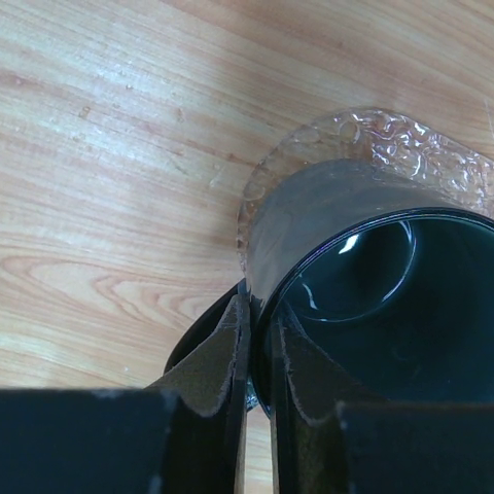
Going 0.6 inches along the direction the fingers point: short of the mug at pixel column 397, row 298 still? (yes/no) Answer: Yes
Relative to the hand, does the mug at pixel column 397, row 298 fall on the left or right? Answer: Right
